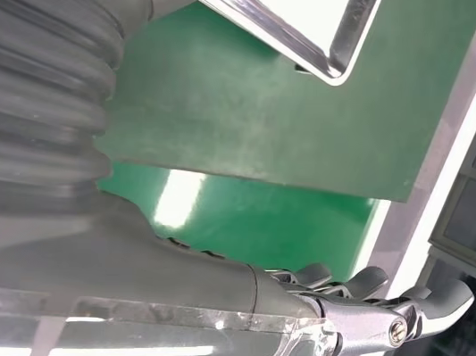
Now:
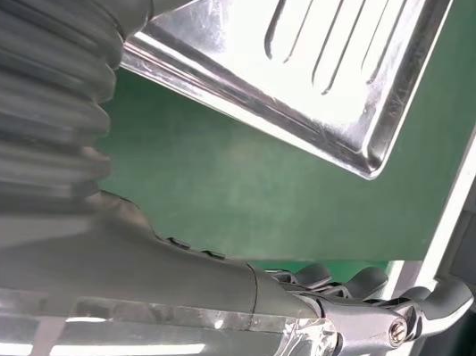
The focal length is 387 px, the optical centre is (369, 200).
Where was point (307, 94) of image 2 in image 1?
out of view
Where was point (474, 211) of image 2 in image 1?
[470, 175]
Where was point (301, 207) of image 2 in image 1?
[271, 126]
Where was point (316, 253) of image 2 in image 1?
[289, 179]
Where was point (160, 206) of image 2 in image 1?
[113, 100]
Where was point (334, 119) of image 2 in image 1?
[291, 10]
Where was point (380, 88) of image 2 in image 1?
out of view
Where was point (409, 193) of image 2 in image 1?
[390, 130]
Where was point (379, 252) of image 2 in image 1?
[359, 189]
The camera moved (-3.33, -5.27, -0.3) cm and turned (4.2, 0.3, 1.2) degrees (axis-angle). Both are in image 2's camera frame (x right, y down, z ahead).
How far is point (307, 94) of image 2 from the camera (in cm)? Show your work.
Match in image 1: out of view, so can't triangulate
Depth by eye ≈ 25.4 cm
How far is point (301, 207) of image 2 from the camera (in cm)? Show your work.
Match in image 1: (271, 126)
Lens distortion: small
Corrected for the turn = (271, 126) rotated by (-4.2, -0.3, -1.2) degrees = (269, 157)
Shift in y = 157 − 207 = -50 px
Pixels from centre = 157 − 200 = -43 px
Depth = (focal length × move down − pixels from centre × move ahead) / shift = (387 × (-5.27) − (-43) × (-0.3)) / (-50) = (-2039.49 − 12.9) / (-50) = -2052.39 / (-50) = 41.0 cm
